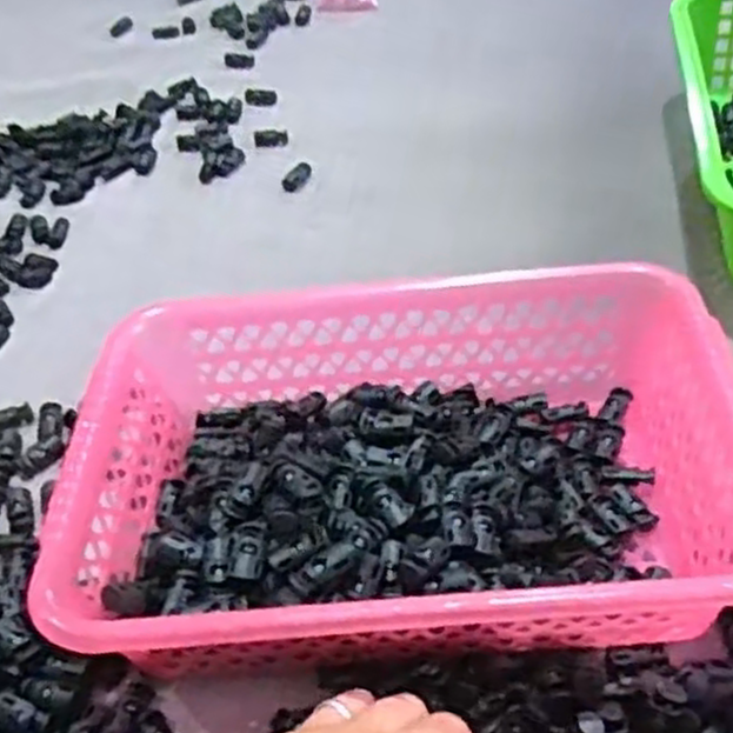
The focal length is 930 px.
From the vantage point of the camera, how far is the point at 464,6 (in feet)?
3.078

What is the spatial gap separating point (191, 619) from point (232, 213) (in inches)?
16.33

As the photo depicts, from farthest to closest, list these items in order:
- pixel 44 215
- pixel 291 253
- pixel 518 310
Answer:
pixel 44 215
pixel 291 253
pixel 518 310

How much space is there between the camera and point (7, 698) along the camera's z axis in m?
0.411

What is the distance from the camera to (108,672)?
0.436 meters

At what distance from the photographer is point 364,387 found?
0.513m

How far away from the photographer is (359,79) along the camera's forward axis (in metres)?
0.836

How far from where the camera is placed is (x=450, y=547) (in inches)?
15.89

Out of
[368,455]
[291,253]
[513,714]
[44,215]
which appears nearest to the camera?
[513,714]

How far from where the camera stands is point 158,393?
20.45 inches

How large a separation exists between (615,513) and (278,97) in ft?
1.717

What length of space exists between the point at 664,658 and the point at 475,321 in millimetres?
200

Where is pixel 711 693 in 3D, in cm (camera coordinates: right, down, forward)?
(14.1, 13.3, 36.7)

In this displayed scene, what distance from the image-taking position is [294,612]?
1.202 ft

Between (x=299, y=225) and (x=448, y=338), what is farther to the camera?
(x=299, y=225)

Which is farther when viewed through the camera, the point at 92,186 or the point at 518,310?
the point at 92,186

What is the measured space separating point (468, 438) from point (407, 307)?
0.079 meters

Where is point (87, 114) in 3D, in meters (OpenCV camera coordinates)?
(-0.245, -0.221, 0.846)

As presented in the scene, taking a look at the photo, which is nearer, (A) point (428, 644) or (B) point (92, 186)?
(A) point (428, 644)

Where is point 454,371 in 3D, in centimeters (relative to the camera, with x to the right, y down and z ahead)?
(5.0, 0.3, 52.1)

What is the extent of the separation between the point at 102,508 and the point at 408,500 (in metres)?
0.140

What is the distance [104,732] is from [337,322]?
9.27 inches

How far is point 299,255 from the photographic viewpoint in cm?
68.7
